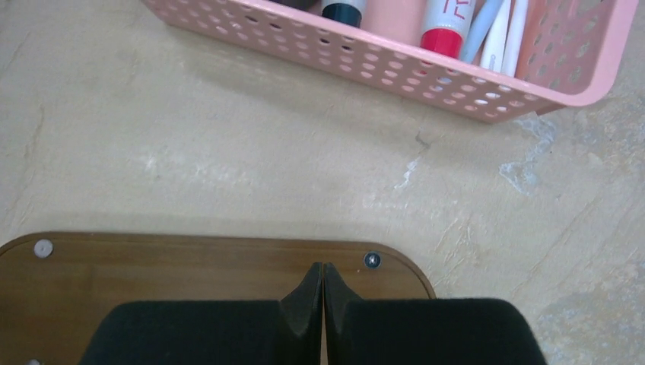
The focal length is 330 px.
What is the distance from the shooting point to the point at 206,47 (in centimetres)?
24.9

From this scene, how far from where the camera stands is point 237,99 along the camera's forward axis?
0.25m

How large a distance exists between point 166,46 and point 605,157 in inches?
13.44

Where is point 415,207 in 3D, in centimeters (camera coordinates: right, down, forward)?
(6.4, 1.6, 24.3)

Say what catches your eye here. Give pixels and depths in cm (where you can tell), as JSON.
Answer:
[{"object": "pink basket", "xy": [396, 64], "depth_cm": 19.2}, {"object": "red band", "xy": [442, 42]}]

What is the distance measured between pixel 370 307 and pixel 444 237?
224 mm

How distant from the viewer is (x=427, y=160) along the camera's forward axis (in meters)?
0.24

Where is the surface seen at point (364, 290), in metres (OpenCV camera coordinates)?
(0.024, 0.068, 0.215)

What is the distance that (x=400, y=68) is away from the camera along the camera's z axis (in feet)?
0.64

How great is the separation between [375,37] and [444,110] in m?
0.11

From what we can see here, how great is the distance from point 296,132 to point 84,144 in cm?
16.1

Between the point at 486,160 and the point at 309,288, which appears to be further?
the point at 486,160

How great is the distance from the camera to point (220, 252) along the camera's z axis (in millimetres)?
217

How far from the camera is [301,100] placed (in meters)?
0.25

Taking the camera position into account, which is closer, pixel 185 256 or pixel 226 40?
pixel 185 256

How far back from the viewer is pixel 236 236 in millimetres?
243

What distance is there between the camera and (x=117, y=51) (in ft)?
0.82

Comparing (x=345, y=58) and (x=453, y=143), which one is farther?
(x=453, y=143)
